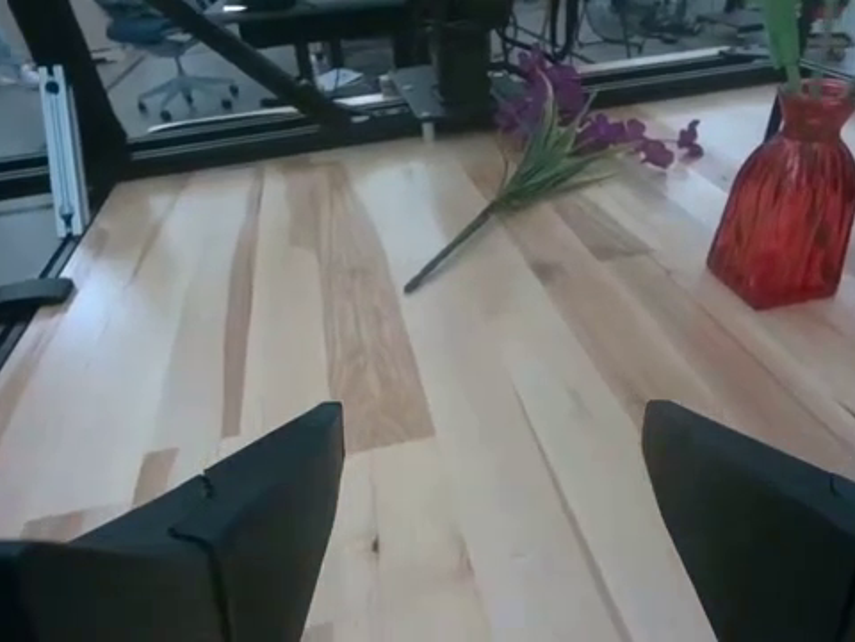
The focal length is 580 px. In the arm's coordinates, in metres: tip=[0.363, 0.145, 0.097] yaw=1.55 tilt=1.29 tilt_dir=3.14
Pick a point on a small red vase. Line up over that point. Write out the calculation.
Small red vase: at (777, 257)
Going straight down, the gripper lands: below the image
Error right in the image ≈ 0.164 m
Error up in the image ≈ 0.190 m
Image right, in the arm's axes = (cos(yaw), sin(yaw)) = (cos(1.55), sin(1.55)) = (0.021, 1.000)
Image up, in the arm's axes = (-sin(yaw), cos(yaw)) = (-1.000, 0.021)
Move = error right × image right + error up × image up = 0.164 × (0.021, 1.000) + 0.190 × (-1.000, 0.021) = (-0.187, 0.168) m
Goal = tip + move = (0.363, 0.145) + (-0.187, 0.168) = (0.176, 0.313) m
Length of the move = √((-0.187)² + 0.168²) = 0.251 m
Lined up to begin with (within 0.02 m)? 0.251 ≥ 0.02, so no
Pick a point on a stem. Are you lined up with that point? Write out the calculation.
Stem: at (471, 229)
Going straight down, the gripper lands: below the image
Error right in the image ≈ 0.004 m
Error up in the image ≈ 0.289 m
Image right, in the arm's axes = (cos(yaw), sin(yaw)) = (cos(1.55), sin(1.55)) = (0.021, 1.000)
Image up, in the arm's axes = (-sin(yaw), cos(yaw)) = (-1.000, 0.021)
Move = error right × image right + error up × image up = 0.004 × (0.021, 1.000) + 0.289 × (-1.000, 0.021) = (-0.289, 0.010) m
Goal = tip + move = (0.363, 0.145) + (-0.289, 0.010) = (0.074, 0.155) m
Length of the move = √((-0.289)² + 0.010²) = 0.289 m
Lined up (within 0.02 m)? 0.289 ≥ 0.02, so no
